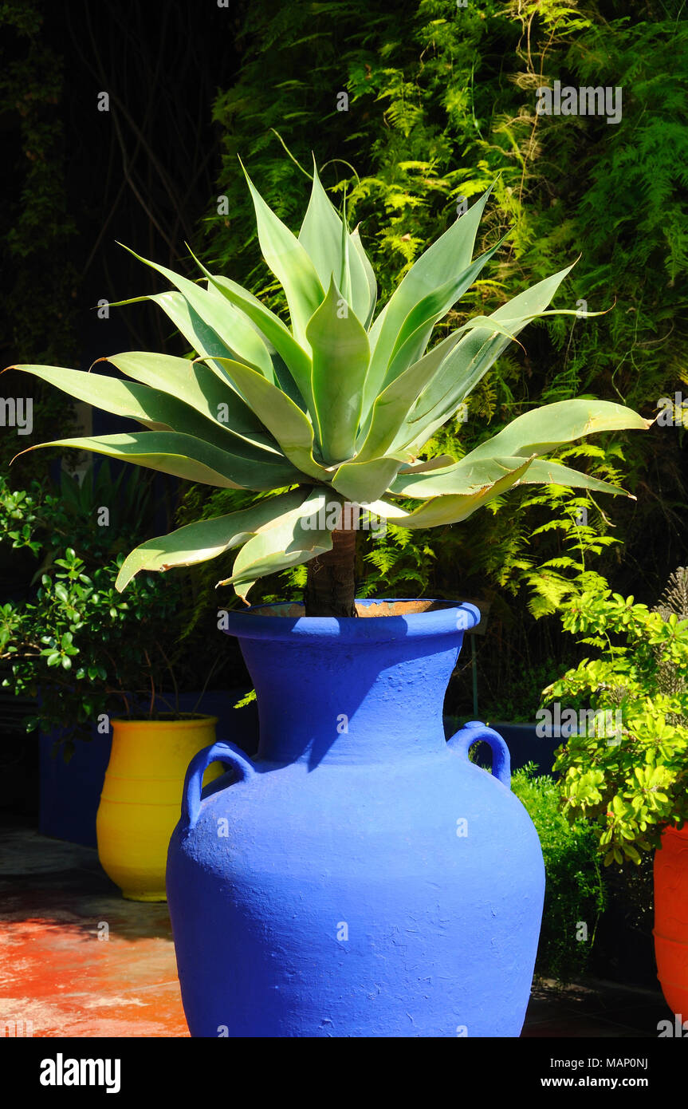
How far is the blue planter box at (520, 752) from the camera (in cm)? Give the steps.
Edge pixels: (489, 725), (551, 773)
Physical size ~ 28.8 cm
Size in the image = sqrt((551 - 489)**2 + (773 - 725)**2) = 78 px
Focal length ~ 1120 px
Distance = focal length * physical size / size in the image = 1120 * 28.8 / 78 = 413.5 cm
